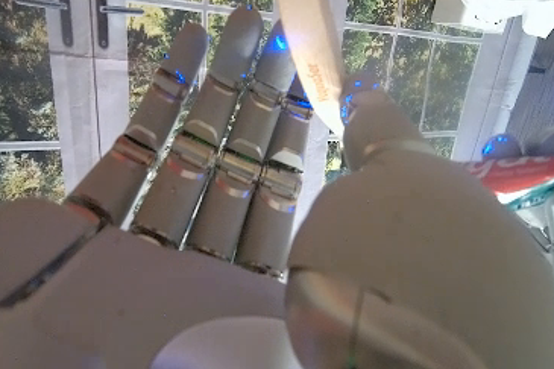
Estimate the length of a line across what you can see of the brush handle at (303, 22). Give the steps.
Physical size ≈ 1.5 cm
Endpoints: (284, 28), (333, 15)
Apparent size = √((333 - 284)² + (28 - 15)²) = 51 px
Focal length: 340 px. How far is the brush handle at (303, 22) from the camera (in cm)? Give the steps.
Depth = focal length · physical size / apparent size = 340 · 1.5 / 51 = 10.0 cm
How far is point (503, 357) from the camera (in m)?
0.044
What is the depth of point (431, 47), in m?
0.715
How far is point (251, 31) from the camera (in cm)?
12.8
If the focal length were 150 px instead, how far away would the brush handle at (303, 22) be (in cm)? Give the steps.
Depth = focal length · physical size / apparent size = 150 · 1.5 / 51 = 4.4 cm
